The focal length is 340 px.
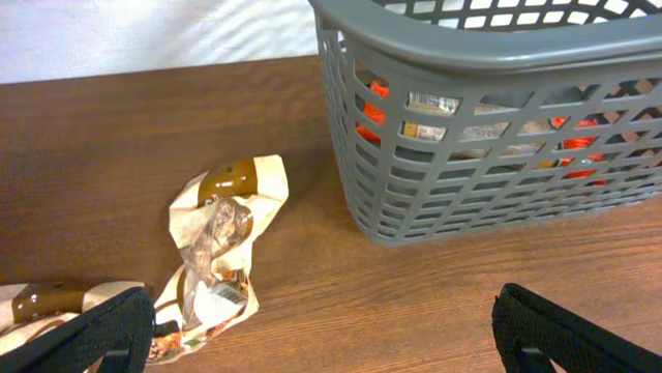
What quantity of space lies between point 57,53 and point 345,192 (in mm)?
486

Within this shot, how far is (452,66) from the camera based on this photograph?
12.0 cm

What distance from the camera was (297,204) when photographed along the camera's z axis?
1.322 ft

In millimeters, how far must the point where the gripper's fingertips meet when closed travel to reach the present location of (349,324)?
253

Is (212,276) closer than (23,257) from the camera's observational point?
Yes

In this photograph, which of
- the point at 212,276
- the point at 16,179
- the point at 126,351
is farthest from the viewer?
the point at 16,179

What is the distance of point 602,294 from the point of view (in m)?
0.35

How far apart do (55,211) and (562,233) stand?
0.59m

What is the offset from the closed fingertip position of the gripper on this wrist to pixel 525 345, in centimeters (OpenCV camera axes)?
(4.9, 0.6, -1.2)

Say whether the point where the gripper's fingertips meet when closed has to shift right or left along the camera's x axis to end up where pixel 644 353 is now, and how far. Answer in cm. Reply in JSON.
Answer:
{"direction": "right", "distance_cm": 5.7}

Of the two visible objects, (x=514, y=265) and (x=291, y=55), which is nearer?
(x=514, y=265)

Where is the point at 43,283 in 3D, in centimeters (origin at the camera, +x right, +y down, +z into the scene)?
(-29.4, 9.8, 33.9)

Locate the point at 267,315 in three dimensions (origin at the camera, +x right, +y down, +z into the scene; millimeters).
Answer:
(-64, 126, 331)

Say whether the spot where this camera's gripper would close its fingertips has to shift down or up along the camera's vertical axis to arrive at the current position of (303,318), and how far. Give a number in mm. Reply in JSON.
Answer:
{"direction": "down", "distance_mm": 95}

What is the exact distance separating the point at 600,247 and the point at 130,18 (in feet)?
2.21

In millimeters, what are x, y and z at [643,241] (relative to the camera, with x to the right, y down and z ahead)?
(360, 63, 383)

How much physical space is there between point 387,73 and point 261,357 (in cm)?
27.8

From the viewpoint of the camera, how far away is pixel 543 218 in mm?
361

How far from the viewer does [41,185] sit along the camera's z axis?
0.41 metres

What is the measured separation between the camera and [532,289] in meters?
0.35

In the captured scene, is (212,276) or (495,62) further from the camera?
(212,276)

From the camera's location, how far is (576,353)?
0.217 ft

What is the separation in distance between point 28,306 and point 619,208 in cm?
65.3

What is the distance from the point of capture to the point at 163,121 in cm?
47.7

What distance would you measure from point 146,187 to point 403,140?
13.89 inches

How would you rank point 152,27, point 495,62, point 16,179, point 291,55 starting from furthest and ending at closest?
point 291,55 > point 152,27 > point 16,179 > point 495,62

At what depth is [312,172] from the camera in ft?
1.41
